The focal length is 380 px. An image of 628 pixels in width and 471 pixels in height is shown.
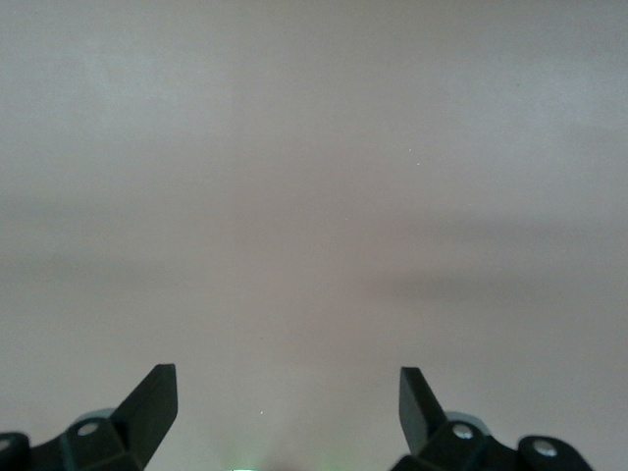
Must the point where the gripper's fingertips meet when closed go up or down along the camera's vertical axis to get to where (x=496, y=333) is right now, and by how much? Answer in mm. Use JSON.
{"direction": "down", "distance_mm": 92}

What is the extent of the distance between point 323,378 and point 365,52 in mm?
493

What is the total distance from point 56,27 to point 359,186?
0.454m

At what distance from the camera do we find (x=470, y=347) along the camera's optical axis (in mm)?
602

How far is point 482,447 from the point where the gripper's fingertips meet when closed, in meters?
0.085

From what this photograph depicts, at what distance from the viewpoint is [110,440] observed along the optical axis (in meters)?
0.104

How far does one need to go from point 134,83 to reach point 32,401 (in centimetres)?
55.3

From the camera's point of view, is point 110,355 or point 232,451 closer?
point 110,355

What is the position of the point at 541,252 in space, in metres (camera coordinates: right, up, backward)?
(0.335, -0.023, -0.563)

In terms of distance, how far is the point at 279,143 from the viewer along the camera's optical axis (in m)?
0.529

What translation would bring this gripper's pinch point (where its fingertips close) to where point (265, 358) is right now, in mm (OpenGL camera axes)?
(-72, -137, -448)

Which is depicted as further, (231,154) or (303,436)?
(303,436)

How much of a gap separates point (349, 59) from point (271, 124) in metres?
0.135

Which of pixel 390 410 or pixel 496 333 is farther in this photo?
pixel 390 410

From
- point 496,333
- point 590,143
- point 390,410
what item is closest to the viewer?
point 590,143

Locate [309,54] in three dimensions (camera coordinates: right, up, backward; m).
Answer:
(-0.009, 0.242, -0.500)

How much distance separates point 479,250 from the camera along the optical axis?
564 millimetres

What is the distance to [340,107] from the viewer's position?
517 millimetres

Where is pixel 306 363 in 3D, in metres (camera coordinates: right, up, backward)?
(-0.016, -0.205, -0.614)

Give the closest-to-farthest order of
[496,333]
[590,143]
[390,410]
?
[590,143] < [496,333] < [390,410]

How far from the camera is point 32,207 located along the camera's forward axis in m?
0.553

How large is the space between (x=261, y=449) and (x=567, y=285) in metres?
0.571

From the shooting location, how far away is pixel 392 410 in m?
0.633

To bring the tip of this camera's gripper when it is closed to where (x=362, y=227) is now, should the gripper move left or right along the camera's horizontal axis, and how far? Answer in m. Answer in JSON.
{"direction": "right", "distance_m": 0.078}

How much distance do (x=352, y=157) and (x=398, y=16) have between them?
0.189 m

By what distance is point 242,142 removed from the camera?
0.529 metres

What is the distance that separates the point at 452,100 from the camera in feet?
1.683
